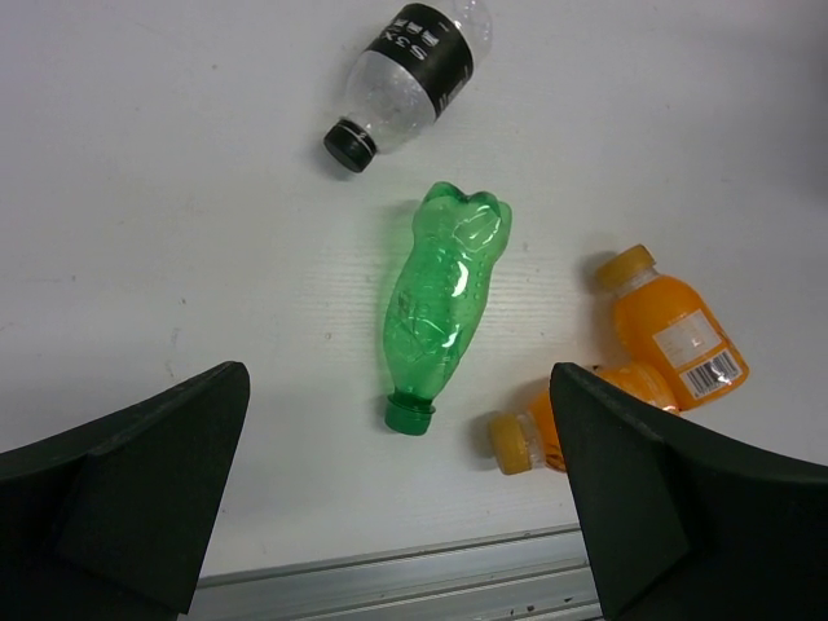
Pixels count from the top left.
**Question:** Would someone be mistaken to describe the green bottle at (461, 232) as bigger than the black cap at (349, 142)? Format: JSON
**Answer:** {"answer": "no"}

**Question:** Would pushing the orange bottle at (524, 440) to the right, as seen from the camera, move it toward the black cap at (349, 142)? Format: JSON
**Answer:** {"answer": "no"}

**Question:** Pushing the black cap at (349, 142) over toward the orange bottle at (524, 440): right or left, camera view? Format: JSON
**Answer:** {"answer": "right"}

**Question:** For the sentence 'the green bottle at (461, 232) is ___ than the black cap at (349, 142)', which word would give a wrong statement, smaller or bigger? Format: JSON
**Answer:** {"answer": "smaller"}

